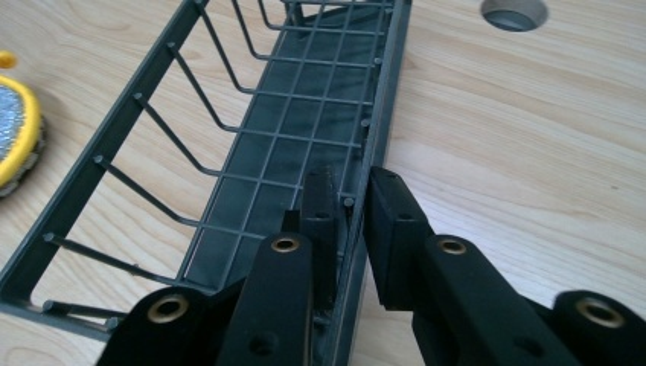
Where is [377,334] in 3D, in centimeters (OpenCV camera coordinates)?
(2.7, 7.6, 16.4)

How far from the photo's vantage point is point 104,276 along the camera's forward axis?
0.19 metres

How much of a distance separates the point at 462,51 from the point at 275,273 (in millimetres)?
244

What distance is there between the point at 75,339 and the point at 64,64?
9.33 inches

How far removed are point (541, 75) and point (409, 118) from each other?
98mm

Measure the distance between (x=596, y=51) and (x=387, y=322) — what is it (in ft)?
0.78

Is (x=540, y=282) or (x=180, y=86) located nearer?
(x=540, y=282)

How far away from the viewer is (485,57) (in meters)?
0.24

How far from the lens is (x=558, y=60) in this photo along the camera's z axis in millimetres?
231

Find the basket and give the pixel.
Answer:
[305, 115]

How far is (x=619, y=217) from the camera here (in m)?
0.18

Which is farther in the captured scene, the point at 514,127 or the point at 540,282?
the point at 514,127

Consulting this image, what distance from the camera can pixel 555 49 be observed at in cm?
23.6

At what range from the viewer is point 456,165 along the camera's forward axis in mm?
203

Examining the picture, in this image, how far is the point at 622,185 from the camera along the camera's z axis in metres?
0.18

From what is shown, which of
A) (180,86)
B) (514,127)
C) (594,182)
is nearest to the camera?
(594,182)

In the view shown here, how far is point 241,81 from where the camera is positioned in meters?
0.26

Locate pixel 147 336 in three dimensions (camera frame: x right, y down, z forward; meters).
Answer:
(-0.027, 0.024, 0.051)
